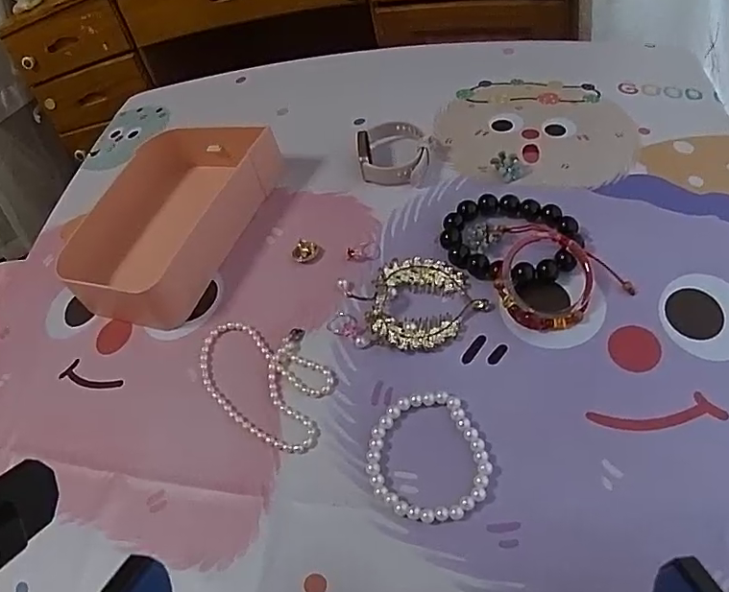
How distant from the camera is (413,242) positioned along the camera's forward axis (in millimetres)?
413

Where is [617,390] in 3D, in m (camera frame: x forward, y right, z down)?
(0.308, 0.143, 0.051)

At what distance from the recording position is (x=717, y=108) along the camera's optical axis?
0.45 m

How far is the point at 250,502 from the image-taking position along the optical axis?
1.038 ft

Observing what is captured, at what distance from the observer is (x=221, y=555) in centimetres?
30.0

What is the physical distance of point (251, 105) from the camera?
1.946ft

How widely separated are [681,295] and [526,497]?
170mm

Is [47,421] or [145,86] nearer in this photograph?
[47,421]

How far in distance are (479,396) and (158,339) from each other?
23.5 cm

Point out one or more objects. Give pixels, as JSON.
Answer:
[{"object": "dark bead bracelet", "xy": [507, 233]}, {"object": "red bangle", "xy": [546, 293]}, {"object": "pearl bracelet", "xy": [432, 456]}]

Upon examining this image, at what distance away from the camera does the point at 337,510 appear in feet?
0.99

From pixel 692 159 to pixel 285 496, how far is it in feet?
1.29

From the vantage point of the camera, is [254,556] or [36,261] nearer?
[254,556]

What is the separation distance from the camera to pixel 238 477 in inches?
12.93

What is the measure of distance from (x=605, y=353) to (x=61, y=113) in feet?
4.46

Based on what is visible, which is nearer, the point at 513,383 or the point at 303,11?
the point at 513,383

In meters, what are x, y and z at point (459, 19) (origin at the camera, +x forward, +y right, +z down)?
(0.955, 0.156, -0.497)

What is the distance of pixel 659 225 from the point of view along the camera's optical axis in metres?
0.38
